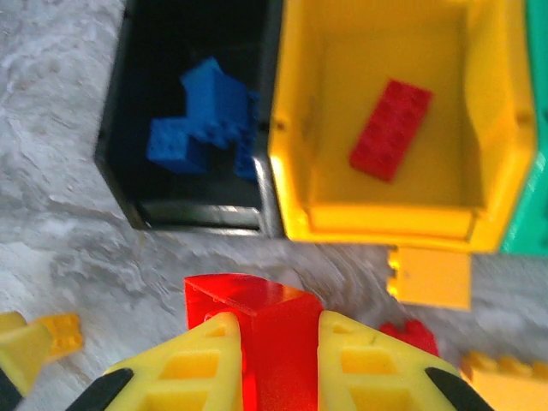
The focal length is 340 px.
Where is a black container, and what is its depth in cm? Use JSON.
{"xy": [168, 36], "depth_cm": 27.0}
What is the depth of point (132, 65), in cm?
23.2
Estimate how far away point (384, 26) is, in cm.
25.1
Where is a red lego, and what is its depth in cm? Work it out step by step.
Position in the image: (395, 122)
Edges: (368, 173), (413, 86)
Size in the image = sqrt((413 - 368)^2 + (173 - 86)^2) = 98 px
Physical size: about 6.5 cm
Depth = focal length * physical size / size in the image = 340 * 6.5 / 98 = 22.6 cm
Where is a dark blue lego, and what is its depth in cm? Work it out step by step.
Position in the image: (174, 150)
Edges: (147, 145), (206, 145)
Size in the image = 206 - 147 = 59 px
Physical size: about 4.4 cm
Depth = focal length * physical size / size in the image = 340 * 4.4 / 59 = 25.4 cm
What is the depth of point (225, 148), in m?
0.276
